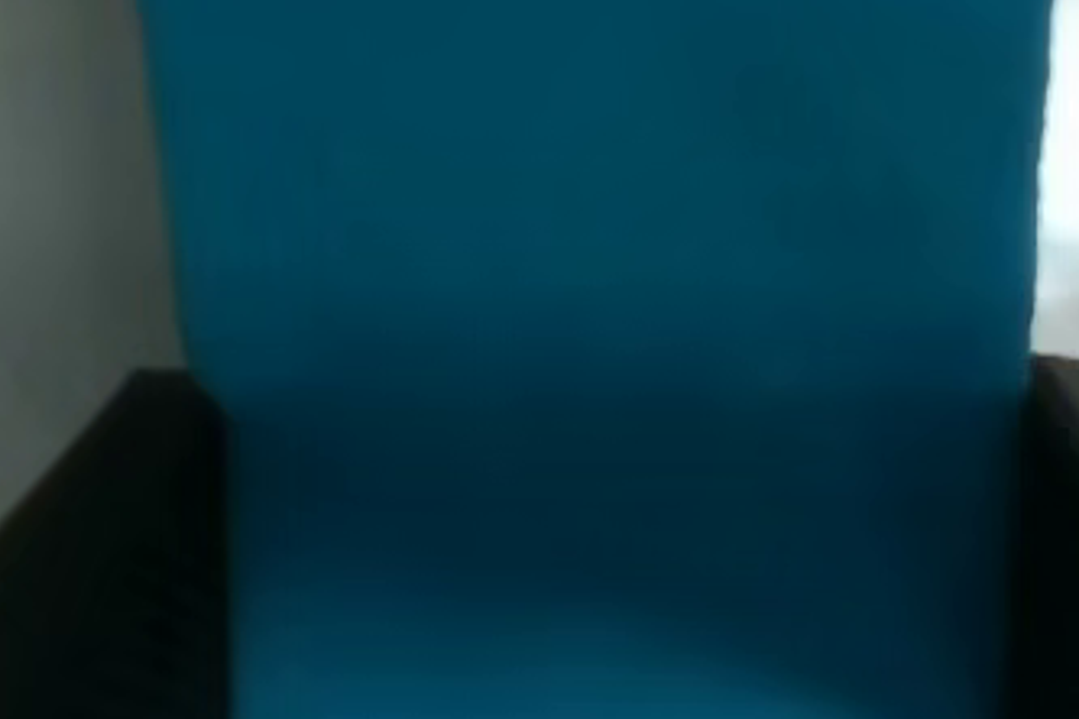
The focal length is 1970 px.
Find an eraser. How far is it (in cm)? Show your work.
Pixel: (578, 34)
Opposite edges: (150, 64), (1044, 64)
Apparent span = 1044 - 150 = 894 px
Physical span ≈ 4.7 cm
Distance = focal length × physical span / apparent span = 1970 × 4.7 / 894 = 10.4 cm
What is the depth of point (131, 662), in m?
0.096
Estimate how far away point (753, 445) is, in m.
0.109
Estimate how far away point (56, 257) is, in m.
0.136
